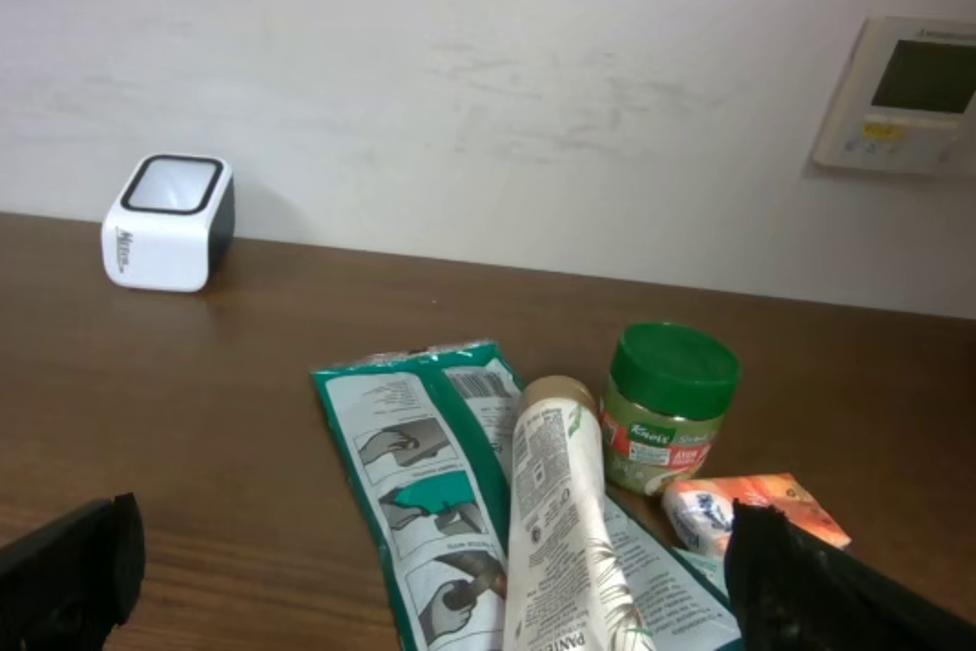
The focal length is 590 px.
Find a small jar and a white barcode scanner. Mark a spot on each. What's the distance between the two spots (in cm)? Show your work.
Small jar: pixel (674, 367), depth ≈ 31.3 cm
White barcode scanner: pixel (166, 230), depth ≈ 49.1 cm
Gap across the image ≈ 35.9 cm
Depth gap = 49.1 − 31.3 = 17.8 cm
Straight-line distance = √(gap across the image² + depth gap²) = √(35.9² + 17.8²) = 40.1 cm
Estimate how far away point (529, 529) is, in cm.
27.2
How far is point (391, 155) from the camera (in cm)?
58.3
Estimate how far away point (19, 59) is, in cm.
56.8
